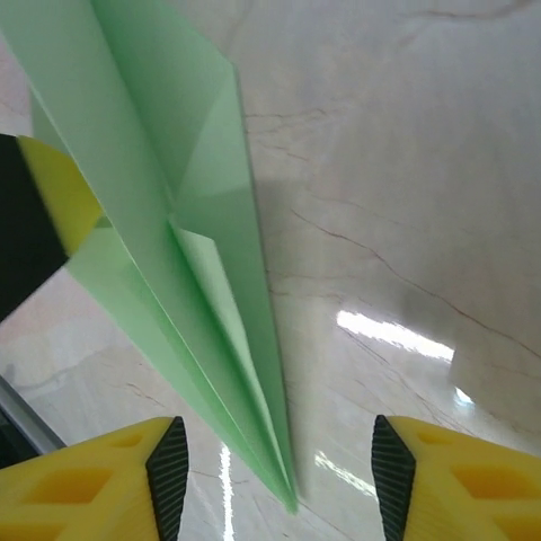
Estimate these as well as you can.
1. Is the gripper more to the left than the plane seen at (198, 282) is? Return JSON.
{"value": false}
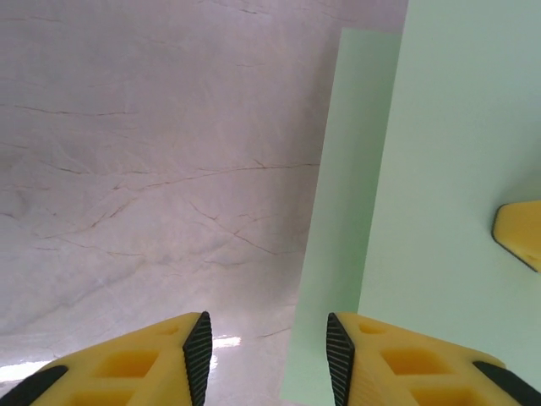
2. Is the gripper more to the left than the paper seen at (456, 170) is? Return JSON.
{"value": true}
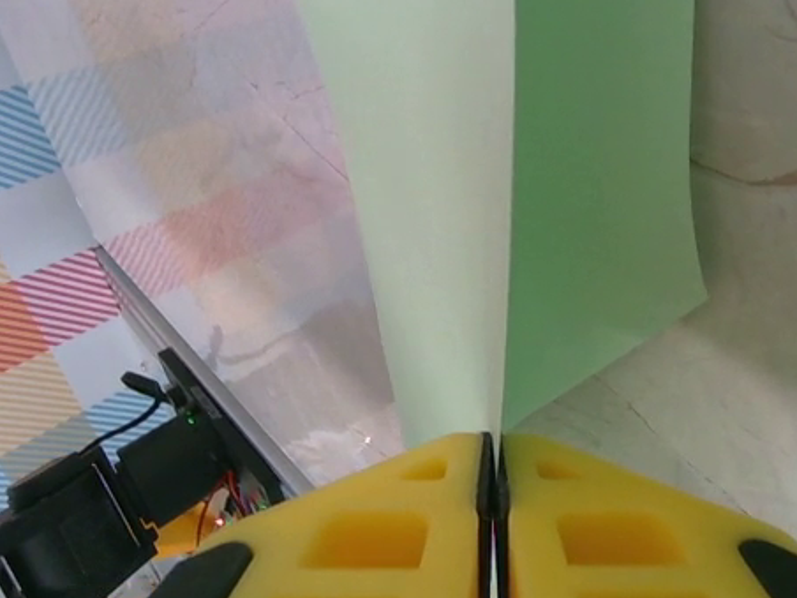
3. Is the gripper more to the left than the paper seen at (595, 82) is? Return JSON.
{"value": true}
